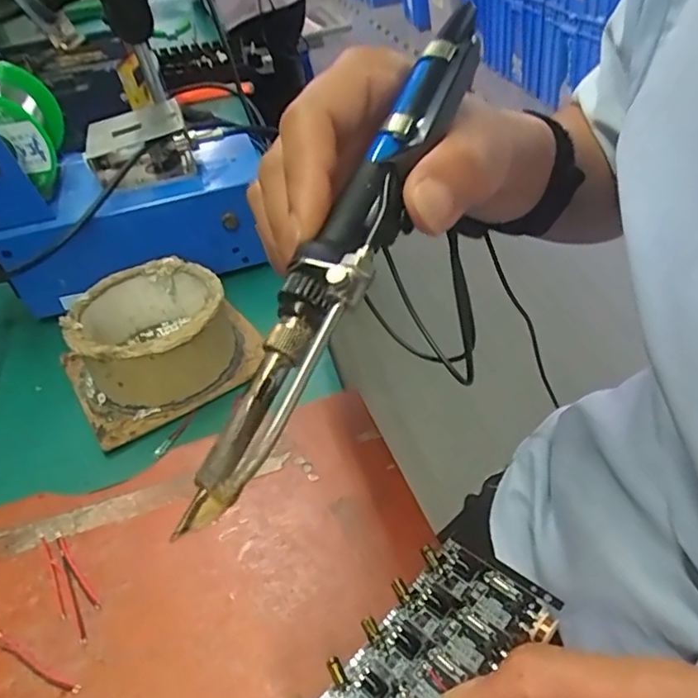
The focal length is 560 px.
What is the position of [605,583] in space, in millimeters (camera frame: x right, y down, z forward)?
(129, 118, 282)

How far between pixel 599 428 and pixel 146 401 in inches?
11.17

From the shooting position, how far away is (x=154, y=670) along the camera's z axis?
18.4 centimetres

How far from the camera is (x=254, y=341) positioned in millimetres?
353

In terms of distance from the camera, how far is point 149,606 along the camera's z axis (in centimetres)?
20.0

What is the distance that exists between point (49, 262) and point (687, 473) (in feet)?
1.22

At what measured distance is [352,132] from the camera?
7.44 inches

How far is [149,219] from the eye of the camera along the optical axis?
14.52 inches

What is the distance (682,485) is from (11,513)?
0.29 metres

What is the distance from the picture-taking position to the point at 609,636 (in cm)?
27.0

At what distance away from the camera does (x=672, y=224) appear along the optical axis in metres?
0.21

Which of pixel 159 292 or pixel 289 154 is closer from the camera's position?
pixel 289 154

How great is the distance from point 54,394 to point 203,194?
0.513 feet

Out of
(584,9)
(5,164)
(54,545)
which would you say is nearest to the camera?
(54,545)

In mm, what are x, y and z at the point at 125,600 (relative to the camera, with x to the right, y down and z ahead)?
(-80, 90, 202)

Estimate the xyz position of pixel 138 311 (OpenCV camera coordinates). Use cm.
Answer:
(-13.5, -2.5, 36.1)

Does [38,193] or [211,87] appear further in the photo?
[211,87]

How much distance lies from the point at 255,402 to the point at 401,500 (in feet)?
0.29

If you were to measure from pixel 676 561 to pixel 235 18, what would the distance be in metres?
1.14

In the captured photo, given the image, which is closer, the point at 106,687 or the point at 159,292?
the point at 106,687

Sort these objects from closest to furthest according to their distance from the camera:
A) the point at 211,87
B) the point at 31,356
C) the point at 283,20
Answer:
the point at 31,356 < the point at 211,87 < the point at 283,20

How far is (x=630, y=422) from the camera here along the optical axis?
1.122 ft

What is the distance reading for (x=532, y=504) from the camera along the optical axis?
0.35m
